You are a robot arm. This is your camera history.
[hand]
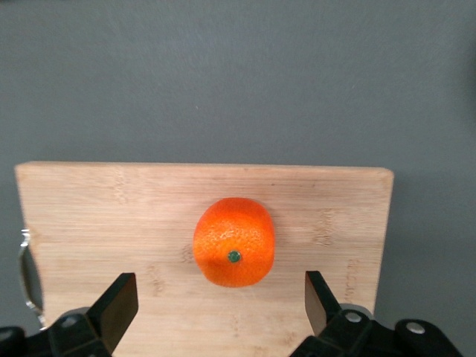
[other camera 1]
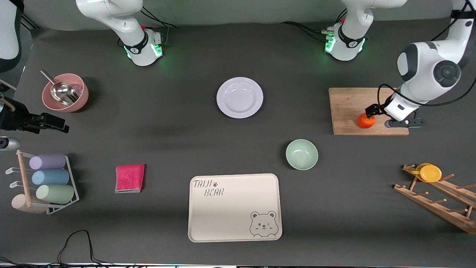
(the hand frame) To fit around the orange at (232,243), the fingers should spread 62 mm.
